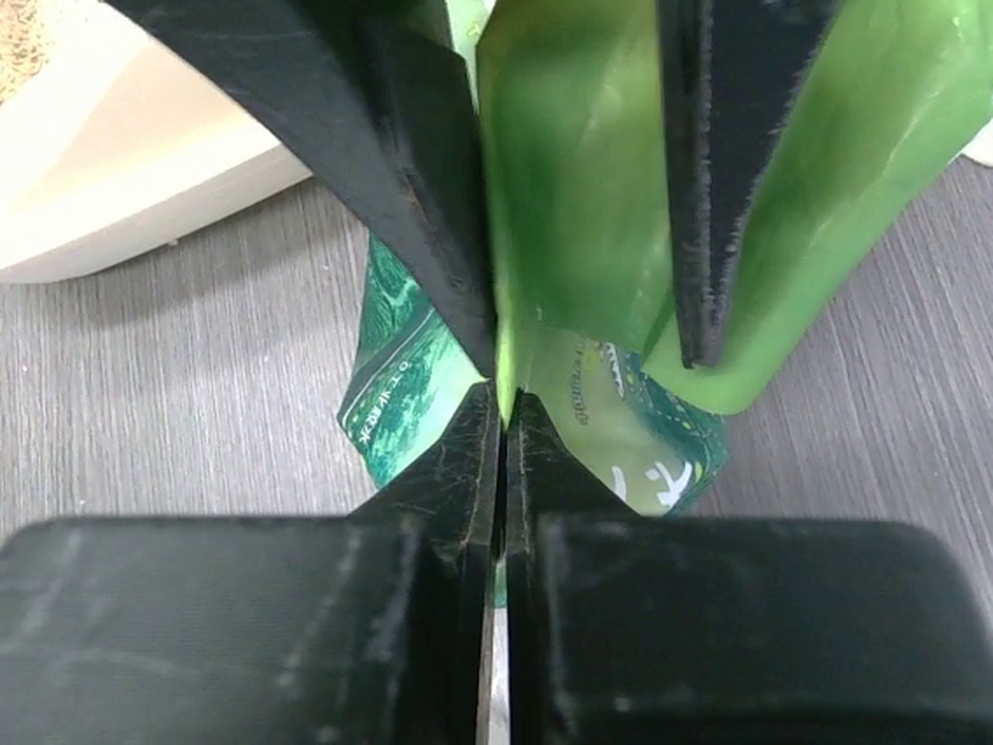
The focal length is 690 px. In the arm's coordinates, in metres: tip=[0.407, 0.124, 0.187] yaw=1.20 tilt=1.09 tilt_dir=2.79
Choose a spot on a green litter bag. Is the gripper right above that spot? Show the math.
Green litter bag: pixel (958, 6)
Where the gripper would land: (524, 443)
Offset right in the picture ≈ 0.070 m
Offset up in the picture ≈ 0.054 m
Picture right, in the arm's axes = (cos(yaw), sin(yaw)) = (cos(1.20), sin(1.20)) = (0.362, 0.932)
Picture up, in the arm's axes = (-sin(yaw), cos(yaw)) = (-0.932, 0.362)
Move = offset right × picture right + offset up × picture up = 0.070 × (0.362, 0.932) + 0.054 × (-0.932, 0.362) = (-0.025, 0.085) m
Target = tip + move = (0.407, 0.124) + (-0.025, 0.085) = (0.382, 0.209) m
Distance to move = √((-0.025)² + 0.085²) = 0.089 m
Lined up (within 0.02 m)? 0.089 ≥ 0.02, so no
